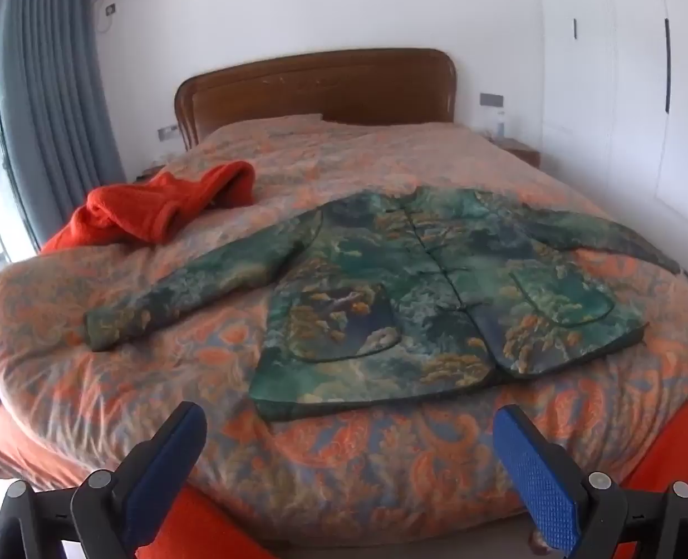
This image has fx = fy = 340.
distant one of the jacket at column 406, row 306, the spot at column 566, row 357	the jacket at column 406, row 306
depth at the spot at column 160, row 249	28.3 in
the spot at column 446, row 53 camera range	75.4 in
more distant of the spot at column 199, row 346 / the spot at column 91, row 223	the spot at column 91, row 223
